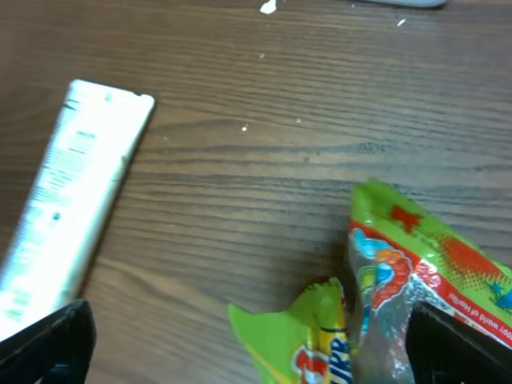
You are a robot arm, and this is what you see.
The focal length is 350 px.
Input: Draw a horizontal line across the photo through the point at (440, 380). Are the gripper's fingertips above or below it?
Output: above
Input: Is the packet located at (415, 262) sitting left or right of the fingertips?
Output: right
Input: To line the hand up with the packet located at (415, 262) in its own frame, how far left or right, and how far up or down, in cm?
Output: right 7.5 centimetres / down 2.3 centimetres
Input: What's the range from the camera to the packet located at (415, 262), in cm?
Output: 15.7 centimetres
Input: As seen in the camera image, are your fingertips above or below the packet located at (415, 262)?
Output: below
